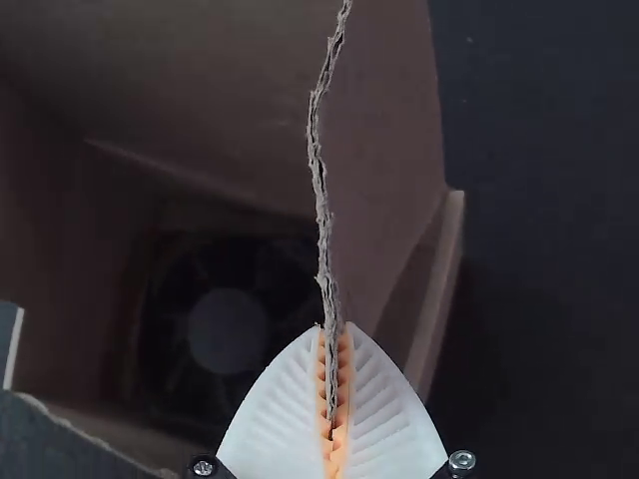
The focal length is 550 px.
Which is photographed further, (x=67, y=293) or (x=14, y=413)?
(x=14, y=413)

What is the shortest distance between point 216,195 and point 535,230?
161 mm

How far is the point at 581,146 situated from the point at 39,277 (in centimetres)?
28.3

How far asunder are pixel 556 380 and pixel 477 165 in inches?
4.71

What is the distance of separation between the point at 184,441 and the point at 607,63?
321 millimetres

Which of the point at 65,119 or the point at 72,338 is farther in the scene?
the point at 72,338

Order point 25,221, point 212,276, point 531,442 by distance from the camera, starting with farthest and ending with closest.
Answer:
point 212,276 → point 531,442 → point 25,221

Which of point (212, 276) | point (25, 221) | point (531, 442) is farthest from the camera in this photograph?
point (212, 276)

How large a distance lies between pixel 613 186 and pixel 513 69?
9.1 cm

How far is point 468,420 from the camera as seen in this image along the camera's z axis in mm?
244

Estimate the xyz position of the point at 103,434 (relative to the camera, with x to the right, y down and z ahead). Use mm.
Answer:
(-98, 81, 211)

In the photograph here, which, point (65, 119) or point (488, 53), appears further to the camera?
point (488, 53)

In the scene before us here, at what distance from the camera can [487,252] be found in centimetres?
26.5

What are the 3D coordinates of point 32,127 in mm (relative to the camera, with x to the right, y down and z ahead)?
(-127, -54, 199)

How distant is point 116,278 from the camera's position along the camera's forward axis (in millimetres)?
269

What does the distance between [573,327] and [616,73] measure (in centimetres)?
15.9

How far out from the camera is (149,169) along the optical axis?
0.823 ft

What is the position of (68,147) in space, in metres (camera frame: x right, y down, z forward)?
(-0.118, -0.048, 0.222)

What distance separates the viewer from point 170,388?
265 mm

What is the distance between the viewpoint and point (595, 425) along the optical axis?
22.7 cm

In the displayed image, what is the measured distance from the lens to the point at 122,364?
273 millimetres

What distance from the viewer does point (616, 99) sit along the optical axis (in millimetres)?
269

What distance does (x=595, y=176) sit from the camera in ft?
0.857
